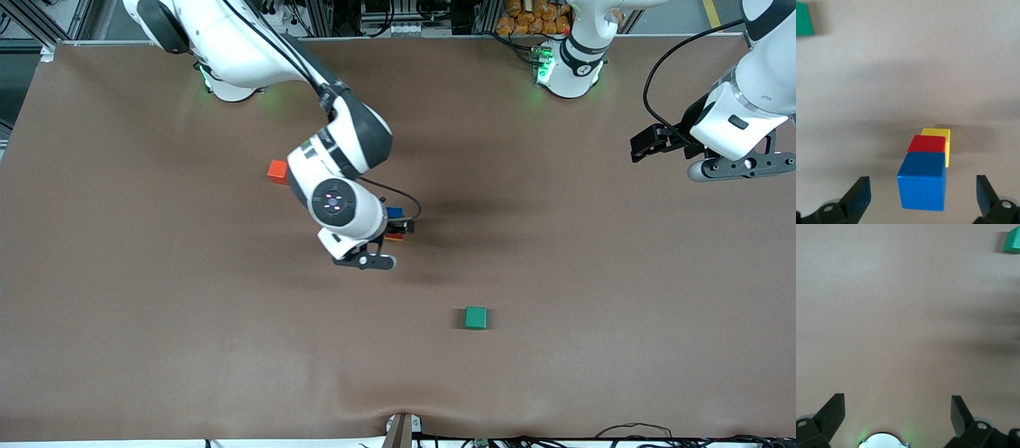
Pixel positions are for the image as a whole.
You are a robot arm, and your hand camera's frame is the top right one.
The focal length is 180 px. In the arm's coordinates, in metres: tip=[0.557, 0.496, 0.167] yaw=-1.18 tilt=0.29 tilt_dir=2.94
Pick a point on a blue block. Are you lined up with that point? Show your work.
Blue block: pixel (923, 182)
Spot straight below the gripper: (943, 113)
Error right in the image ≈ -0.005 m
Error up in the image ≈ -0.024 m
Image right, in the arm's axes = (cos(yaw), sin(yaw)) = (cos(-1.18), sin(-1.18)) = (0.381, -0.925)
Image up, in the arm's axes = (-sin(yaw), cos(yaw)) = (0.925, 0.381)
Move = error right × image right + error up × image up = -0.005 × (0.381, -0.925) + (-0.024) × (0.925, 0.381) = (-0.024, -0.005) m
Goal = tip + move = (0.557, 0.496) + (-0.024, -0.005) = (0.533, 0.491) m
Length of the move = √((-0.024)² + (-0.005)²) = 0.025 m
Lined up (within 0.02 m)? 0.025 ≥ 0.02, so no
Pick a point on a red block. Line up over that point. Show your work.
Red block: pixel (927, 143)
Spot straight below the gripper: (943, 113)
Error right in the image ≈ -0.015 m
Error up in the image ≈ -0.019 m
Image right, in the arm's axes = (cos(yaw), sin(yaw)) = (cos(-1.18), sin(-1.18)) = (0.381, -0.925)
Image up, in the arm's axes = (-sin(yaw), cos(yaw)) = (0.925, 0.381)
Move = error right × image right + error up × image up = -0.015 × (0.381, -0.925) + (-0.019) × (0.925, 0.381) = (-0.023, 0.007) m
Goal = tip + move = (0.557, 0.496) + (-0.023, 0.007) = (0.534, 0.503) m
Length of the move = √((-0.023)² + 0.007²) = 0.024 m
Lined up already (within 0.02 m)? 0.024 ≥ 0.02, so no
